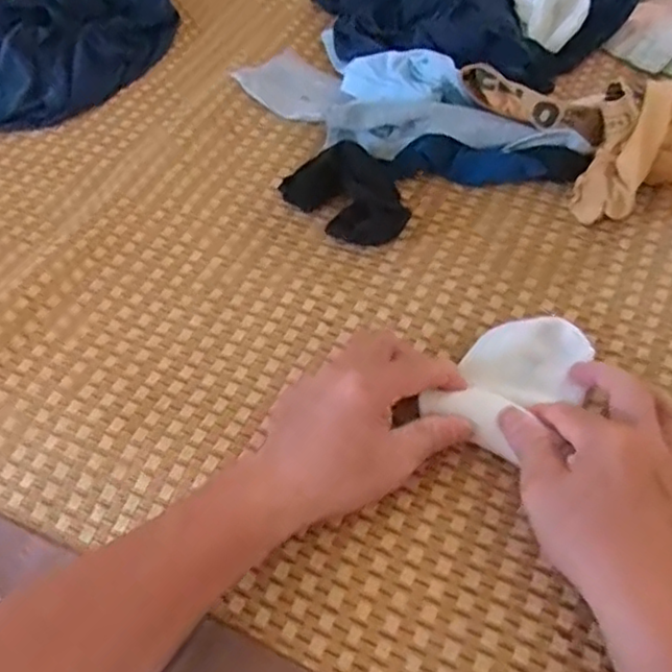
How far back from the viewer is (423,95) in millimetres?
594

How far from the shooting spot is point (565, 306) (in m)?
0.513

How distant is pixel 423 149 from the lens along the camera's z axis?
59.3cm

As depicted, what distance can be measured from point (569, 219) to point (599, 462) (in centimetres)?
25.5

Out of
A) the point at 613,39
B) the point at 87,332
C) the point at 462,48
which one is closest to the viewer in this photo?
the point at 87,332

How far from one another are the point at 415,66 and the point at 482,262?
202 mm

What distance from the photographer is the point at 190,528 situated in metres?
0.352

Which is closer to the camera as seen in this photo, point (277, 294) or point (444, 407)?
point (444, 407)

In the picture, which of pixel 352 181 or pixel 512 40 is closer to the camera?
pixel 352 181

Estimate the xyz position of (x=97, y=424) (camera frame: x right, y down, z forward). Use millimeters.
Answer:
(-166, 62, 476)

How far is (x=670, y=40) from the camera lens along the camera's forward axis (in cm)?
67.2

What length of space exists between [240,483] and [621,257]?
1.158ft

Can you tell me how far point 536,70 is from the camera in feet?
2.059

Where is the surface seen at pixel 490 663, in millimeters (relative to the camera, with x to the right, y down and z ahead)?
(86, 182, 379)

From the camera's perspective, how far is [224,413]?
0.481 metres

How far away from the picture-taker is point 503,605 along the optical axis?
15.62 inches

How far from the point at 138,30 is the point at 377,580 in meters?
0.623

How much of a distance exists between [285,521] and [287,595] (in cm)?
6.9

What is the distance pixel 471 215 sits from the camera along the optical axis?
1.902 feet

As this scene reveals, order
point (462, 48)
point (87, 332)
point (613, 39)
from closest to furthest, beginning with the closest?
point (87, 332)
point (462, 48)
point (613, 39)

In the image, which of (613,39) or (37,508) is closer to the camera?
(37,508)

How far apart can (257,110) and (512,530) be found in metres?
0.467

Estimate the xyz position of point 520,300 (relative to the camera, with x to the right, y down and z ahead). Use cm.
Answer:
(13.9, -2.7, 51.6)
